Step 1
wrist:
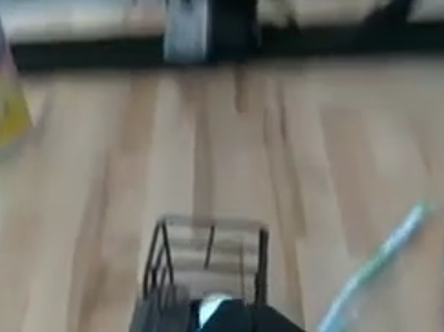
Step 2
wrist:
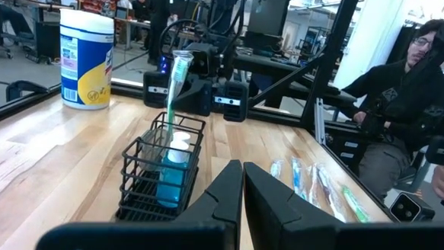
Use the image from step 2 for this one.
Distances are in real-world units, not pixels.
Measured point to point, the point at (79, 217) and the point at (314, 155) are 0.570 m apart.
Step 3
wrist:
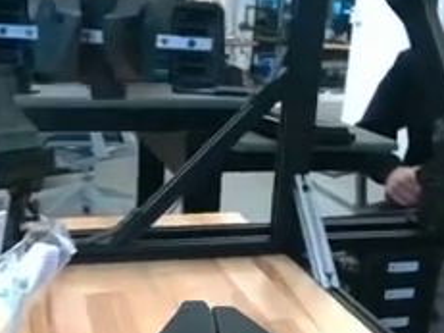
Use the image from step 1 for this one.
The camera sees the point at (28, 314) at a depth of 0.503 m.
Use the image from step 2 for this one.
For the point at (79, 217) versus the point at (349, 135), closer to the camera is the point at (79, 217).
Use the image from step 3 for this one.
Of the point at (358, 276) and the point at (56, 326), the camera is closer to the point at (56, 326).
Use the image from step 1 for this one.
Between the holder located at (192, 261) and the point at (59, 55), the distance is 0.446 m.
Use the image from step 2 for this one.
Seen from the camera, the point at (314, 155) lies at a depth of 0.679 m.
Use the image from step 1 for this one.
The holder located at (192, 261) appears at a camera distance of 0.544 m.
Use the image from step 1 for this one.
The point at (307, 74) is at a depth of 0.816 m.
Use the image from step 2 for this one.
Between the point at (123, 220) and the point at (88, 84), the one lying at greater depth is the point at (88, 84).
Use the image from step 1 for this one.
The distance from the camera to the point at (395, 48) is 0.829 m.
